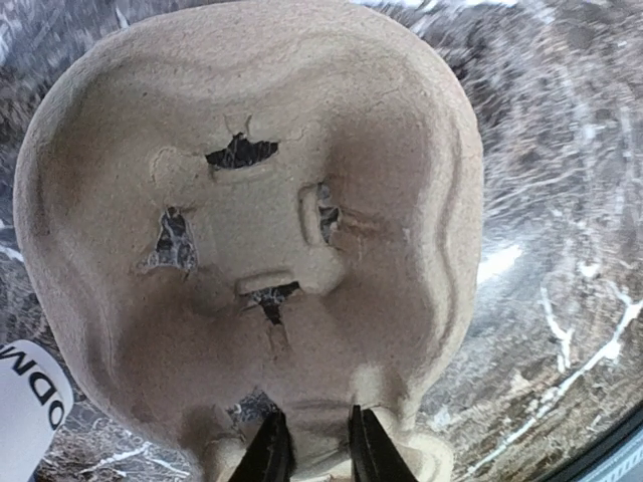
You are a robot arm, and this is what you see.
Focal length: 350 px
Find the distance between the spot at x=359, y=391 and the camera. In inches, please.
Roughly 3.5 in.
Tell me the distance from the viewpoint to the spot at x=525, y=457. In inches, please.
7.4 in.
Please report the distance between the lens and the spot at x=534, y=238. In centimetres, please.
15.3 cm or so.
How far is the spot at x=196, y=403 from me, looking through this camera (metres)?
It's about 0.088 m away.
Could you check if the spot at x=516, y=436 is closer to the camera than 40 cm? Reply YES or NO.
YES
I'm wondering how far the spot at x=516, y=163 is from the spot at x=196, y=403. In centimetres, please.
Approximately 16.8 cm.
